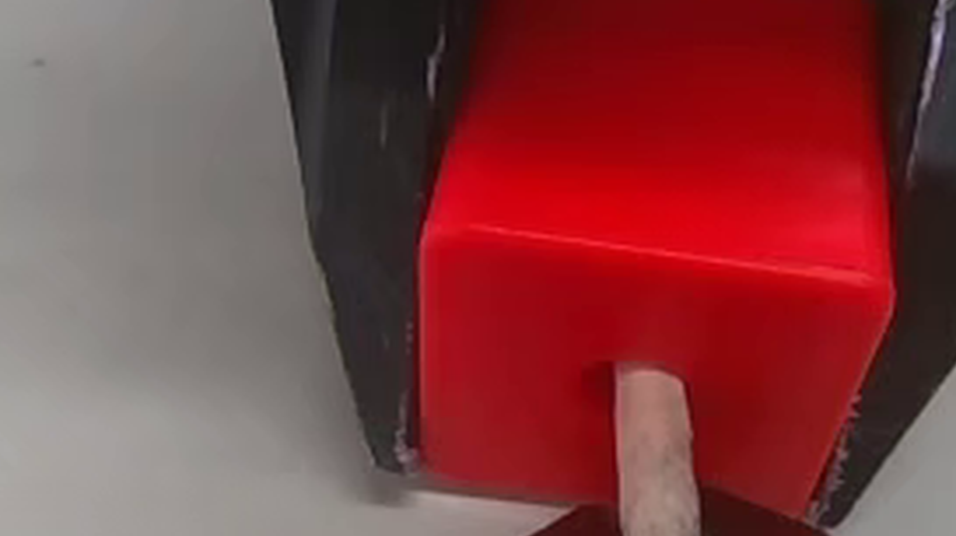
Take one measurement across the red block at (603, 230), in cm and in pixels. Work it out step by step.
Actual span: about 2.9 cm
Edge pixels: (432, 209), (891, 266)
Span in pixels = sqrt((891 - 432)^2 + (266 - 209)^2) = 463 px
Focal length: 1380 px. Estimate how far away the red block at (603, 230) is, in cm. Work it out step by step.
Depth = focal length * actual span / span in pixels = 1380 * 2.9 / 463 = 8.6 cm
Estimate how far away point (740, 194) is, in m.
0.09
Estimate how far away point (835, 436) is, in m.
0.10
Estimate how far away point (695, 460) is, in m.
0.10
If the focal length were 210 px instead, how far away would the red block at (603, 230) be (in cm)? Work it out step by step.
Depth = focal length * actual span / span in pixels = 210 * 2.9 / 463 = 1.3 cm
